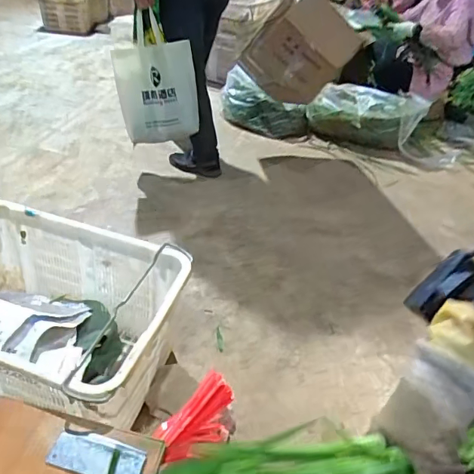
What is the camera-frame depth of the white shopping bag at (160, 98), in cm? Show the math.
Edge pixels: (149, 44), (162, 142)
Real size across the view ≈ 39.3 cm
Size in pixels = √((162 − 149)² + (142 − 44)²) = 99 px
Focal length ≈ 460 px
Distance from the camera = focal length × real size ÷ size in pixels = 460 × 39.3 ÷ 99 = 182.6 cm
